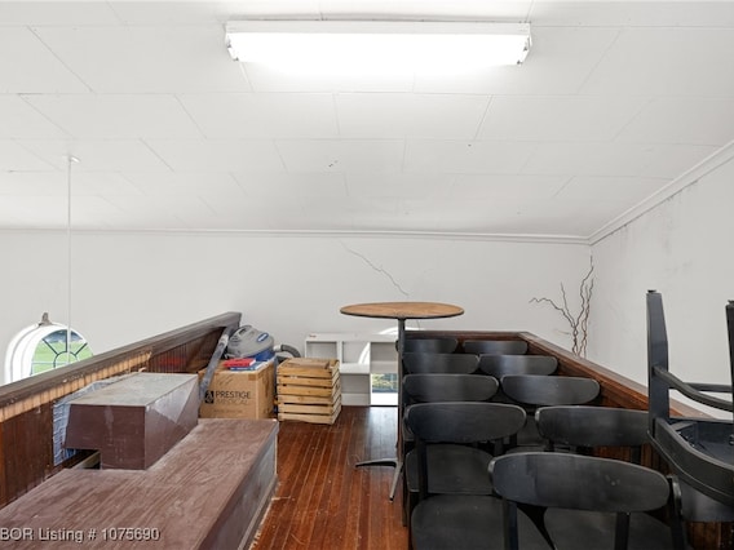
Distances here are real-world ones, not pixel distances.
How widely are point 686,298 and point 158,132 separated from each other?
4.19 m

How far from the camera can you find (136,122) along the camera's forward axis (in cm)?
254

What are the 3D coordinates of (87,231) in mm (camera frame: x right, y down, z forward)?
(-3390, -524, 4808)

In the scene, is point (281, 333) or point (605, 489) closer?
point (605, 489)

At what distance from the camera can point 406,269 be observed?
4.75 m

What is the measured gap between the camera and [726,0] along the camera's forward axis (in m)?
1.68

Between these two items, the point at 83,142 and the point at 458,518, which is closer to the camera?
the point at 458,518

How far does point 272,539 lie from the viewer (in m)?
2.05

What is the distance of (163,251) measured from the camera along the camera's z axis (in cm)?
483

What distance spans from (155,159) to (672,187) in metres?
4.13

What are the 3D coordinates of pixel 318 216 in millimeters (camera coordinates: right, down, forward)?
(-512, -623, 4171)

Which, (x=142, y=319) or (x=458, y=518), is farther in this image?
(x=142, y=319)

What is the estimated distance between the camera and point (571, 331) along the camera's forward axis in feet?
15.4

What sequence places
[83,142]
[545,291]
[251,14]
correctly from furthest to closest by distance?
[545,291] > [83,142] > [251,14]

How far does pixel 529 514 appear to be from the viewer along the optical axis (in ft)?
5.22

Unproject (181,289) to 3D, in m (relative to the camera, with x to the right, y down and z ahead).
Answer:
(-2.27, 0.18, 4.84)

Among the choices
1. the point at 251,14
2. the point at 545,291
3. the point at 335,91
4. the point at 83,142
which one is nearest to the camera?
the point at 251,14

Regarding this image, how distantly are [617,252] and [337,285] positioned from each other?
3.11 m

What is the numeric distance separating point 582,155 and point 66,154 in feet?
12.5

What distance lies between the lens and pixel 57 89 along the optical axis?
2.25m

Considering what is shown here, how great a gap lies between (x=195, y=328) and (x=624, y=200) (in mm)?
4016

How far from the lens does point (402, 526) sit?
2161mm

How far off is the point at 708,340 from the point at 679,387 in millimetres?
2737
